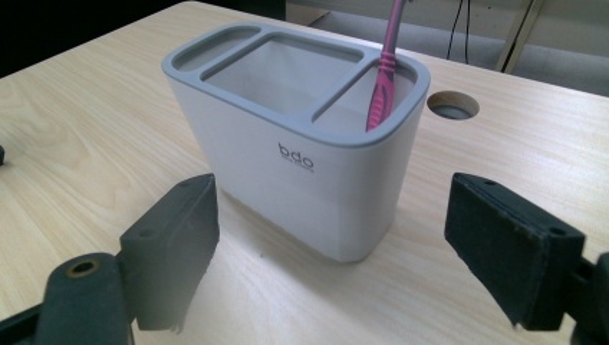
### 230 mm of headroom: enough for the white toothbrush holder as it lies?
Yes

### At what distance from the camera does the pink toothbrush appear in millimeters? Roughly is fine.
Estimated at 167 mm.

